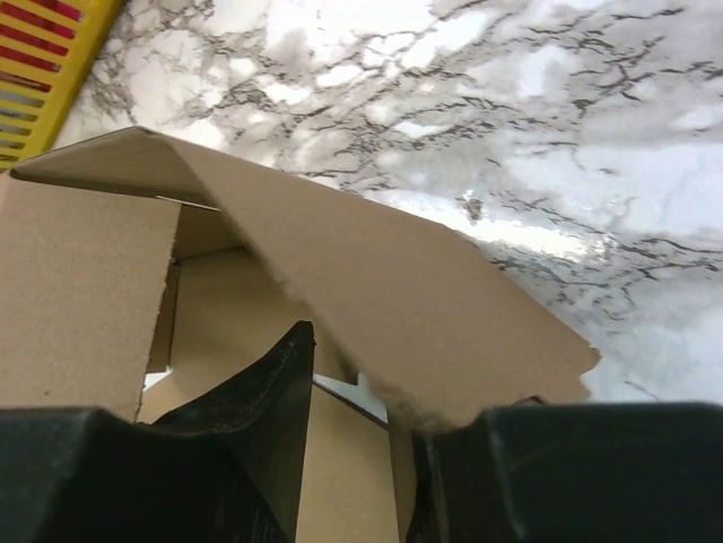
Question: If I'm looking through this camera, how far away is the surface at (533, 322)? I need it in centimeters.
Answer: 11.9

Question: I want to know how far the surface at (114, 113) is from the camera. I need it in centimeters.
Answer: 30.1

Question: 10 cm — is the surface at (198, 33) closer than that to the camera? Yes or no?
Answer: no

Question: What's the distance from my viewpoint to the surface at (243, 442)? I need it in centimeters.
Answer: 6.3

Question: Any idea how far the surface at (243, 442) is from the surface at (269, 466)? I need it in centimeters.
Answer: 1.8

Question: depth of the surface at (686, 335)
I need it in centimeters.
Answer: 11.1

